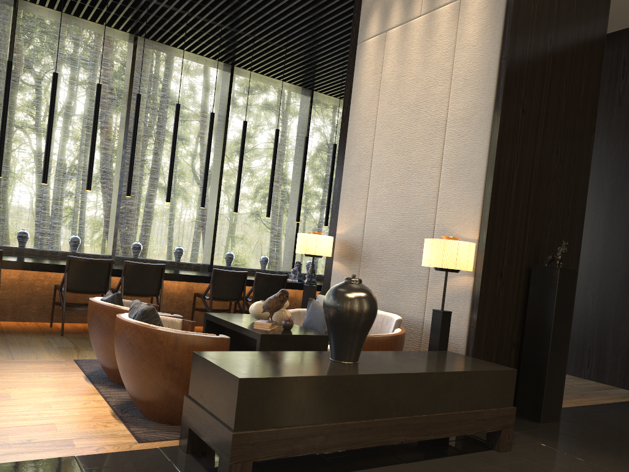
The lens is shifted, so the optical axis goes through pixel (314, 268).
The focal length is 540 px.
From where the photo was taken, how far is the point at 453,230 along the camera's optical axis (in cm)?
443

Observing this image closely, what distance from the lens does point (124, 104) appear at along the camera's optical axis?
7.75m

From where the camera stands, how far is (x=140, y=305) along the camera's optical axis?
3318 millimetres

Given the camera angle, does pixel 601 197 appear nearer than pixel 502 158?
No

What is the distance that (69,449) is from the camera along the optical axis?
2708 millimetres

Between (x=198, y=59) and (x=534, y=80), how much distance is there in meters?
5.59

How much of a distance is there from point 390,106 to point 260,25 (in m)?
2.66

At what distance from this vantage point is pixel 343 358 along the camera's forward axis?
300 centimetres

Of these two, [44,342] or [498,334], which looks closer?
[498,334]

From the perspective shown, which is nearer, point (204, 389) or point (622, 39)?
point (204, 389)

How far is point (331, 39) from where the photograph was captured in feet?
23.5

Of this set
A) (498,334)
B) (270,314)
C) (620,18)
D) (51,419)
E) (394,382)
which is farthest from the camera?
(620,18)

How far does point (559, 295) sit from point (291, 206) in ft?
19.0

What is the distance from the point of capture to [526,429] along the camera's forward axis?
3963 mm

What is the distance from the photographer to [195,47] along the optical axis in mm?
7938

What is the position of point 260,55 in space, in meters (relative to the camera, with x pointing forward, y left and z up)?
(7.98, 0.79, 3.13)

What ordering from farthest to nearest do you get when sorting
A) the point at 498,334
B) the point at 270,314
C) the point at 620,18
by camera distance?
the point at 620,18, the point at 498,334, the point at 270,314

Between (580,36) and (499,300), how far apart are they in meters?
2.35

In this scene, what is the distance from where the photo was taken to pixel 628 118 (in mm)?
6318

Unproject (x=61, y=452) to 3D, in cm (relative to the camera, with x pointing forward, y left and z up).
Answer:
(267, 124, -90)

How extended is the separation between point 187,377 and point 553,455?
7.64 feet

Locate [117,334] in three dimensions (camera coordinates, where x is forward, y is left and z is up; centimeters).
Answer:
(325, 118, -40)

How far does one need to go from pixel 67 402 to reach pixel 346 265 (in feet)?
9.86
